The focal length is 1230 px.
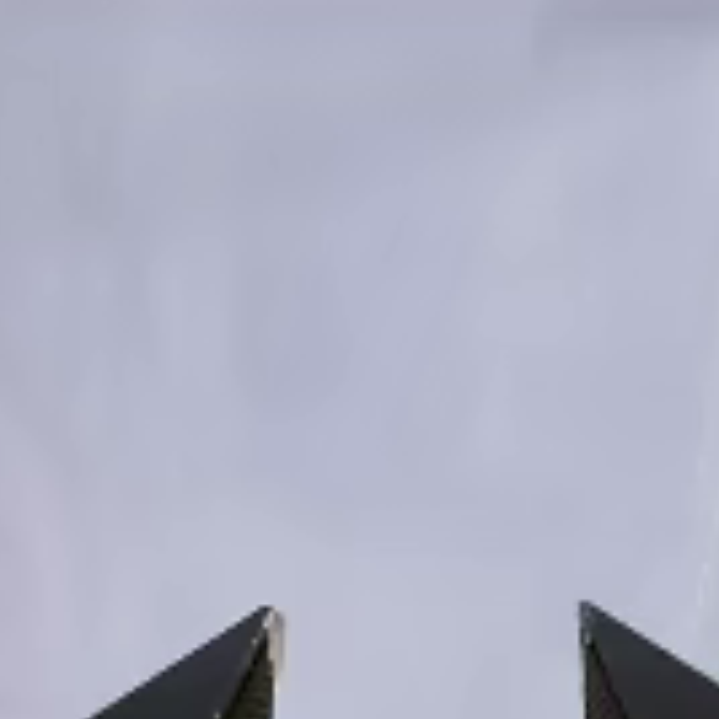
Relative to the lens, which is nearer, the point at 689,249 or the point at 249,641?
the point at 249,641

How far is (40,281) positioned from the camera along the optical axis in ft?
1.09

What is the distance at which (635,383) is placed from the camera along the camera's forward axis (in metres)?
0.28

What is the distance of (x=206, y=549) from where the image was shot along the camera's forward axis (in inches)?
12.94

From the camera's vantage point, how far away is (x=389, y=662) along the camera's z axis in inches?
12.43

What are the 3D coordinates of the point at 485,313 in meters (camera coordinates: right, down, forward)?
(0.030, -0.011, 0.291)

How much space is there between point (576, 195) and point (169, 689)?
17.5 centimetres

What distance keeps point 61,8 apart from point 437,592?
17.3 cm

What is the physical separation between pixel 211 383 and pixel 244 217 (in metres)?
0.04

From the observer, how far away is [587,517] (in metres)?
0.29

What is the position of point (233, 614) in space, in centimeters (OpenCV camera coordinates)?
(-3.4, 6.9, 33.0)

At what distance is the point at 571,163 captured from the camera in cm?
27.8

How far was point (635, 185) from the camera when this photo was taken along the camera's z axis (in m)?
0.27

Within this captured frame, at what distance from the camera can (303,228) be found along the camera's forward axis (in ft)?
0.99

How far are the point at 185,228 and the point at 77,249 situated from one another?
0.03m

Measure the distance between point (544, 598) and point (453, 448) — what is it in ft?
0.14

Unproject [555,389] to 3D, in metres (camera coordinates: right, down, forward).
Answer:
(0.046, 0.007, 0.288)

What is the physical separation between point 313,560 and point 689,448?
0.10 meters

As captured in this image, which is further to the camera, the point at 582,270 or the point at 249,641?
the point at 582,270

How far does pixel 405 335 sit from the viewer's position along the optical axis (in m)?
0.30
